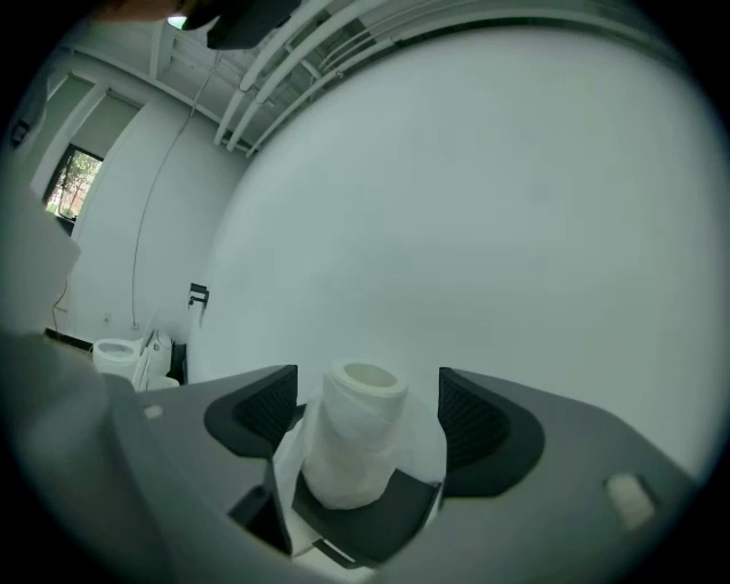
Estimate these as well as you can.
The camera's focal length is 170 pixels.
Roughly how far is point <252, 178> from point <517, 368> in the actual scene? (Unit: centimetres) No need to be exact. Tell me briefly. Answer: Measured point to point, point <252, 178> and point <517, 368> are 153cm apart.
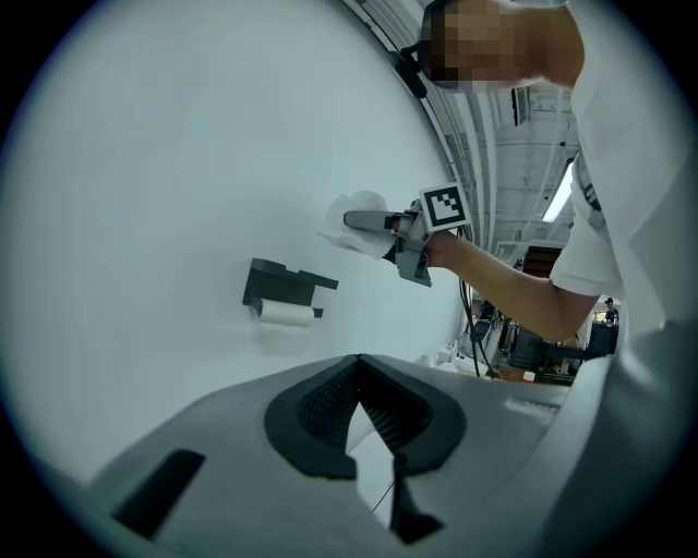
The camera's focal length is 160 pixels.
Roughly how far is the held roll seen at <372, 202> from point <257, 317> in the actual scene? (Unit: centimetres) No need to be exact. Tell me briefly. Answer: Measured point to point, the held roll seen at <372, 202> and point <257, 317> are 33cm apart.
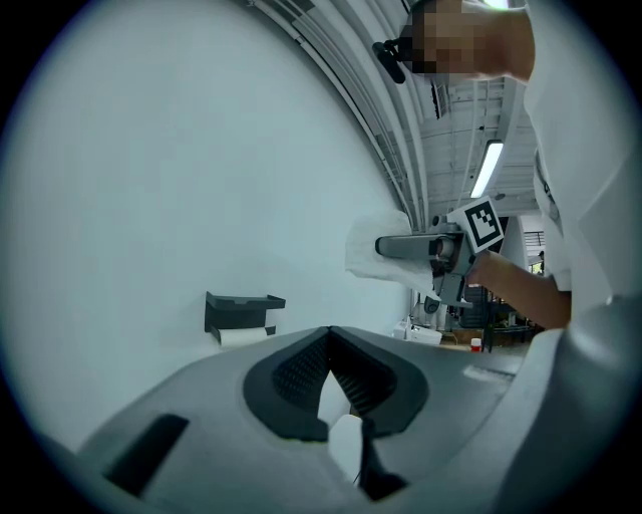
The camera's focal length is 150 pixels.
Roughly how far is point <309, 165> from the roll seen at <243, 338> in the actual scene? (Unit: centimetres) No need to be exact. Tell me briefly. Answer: Measured point to point, point <309, 165> and the roll seen at <243, 338> are 69cm apart.
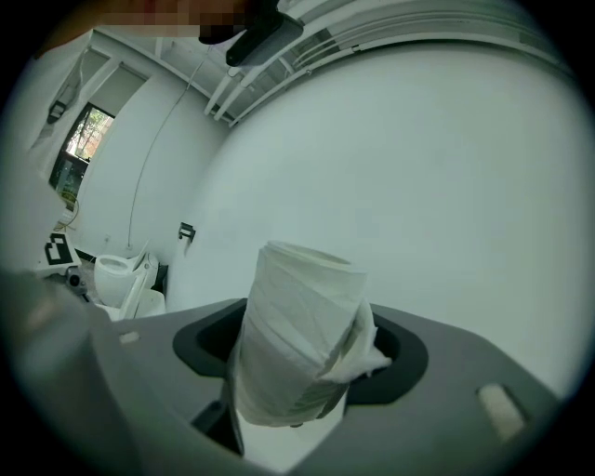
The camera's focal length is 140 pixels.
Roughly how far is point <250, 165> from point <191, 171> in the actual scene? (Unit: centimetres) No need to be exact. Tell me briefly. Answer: Measured point to point, point <250, 165> and point <191, 171> are 171cm apart.
